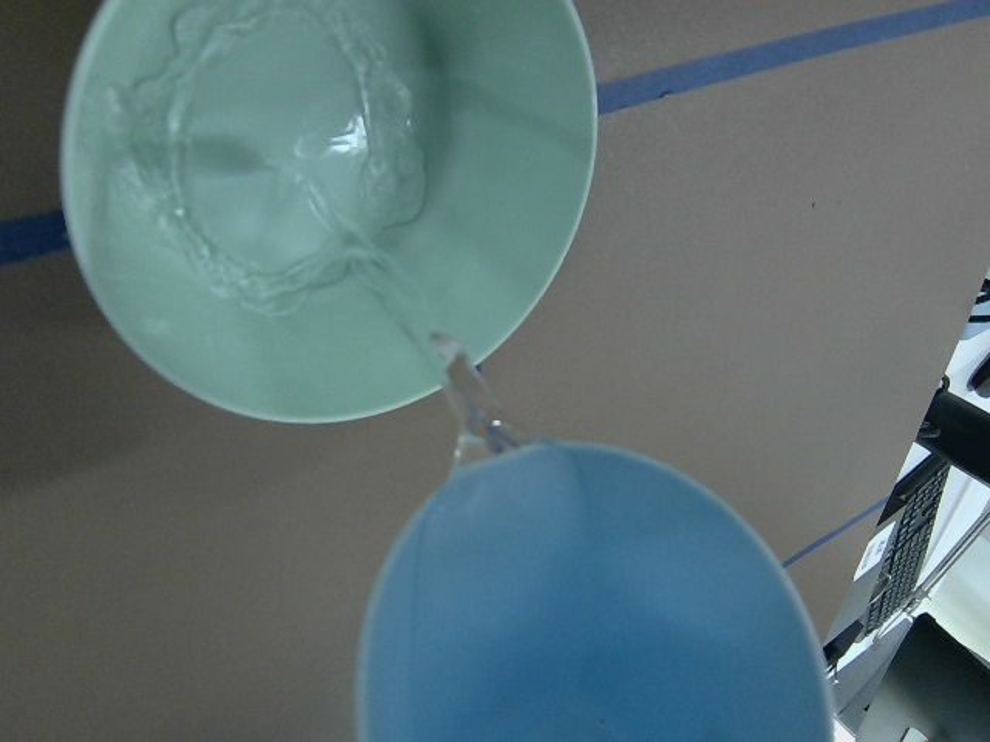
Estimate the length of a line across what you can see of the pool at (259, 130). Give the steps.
Real size ≈ 7.5 cm
Endpoints: (173, 44), (387, 258)
Apparent size = √((387 − 173)² + (258 − 44)²) = 303 px
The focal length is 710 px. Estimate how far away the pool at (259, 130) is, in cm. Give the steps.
Distance = focal length × real size ÷ apparent size = 710 × 7.5 ÷ 303 = 17.6 cm
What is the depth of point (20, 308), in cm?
16.7
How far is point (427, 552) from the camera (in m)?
0.162
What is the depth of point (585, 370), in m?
0.296
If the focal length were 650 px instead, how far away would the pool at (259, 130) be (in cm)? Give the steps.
Distance = focal length × real size ÷ apparent size = 650 × 7.5 ÷ 303 = 16.1 cm
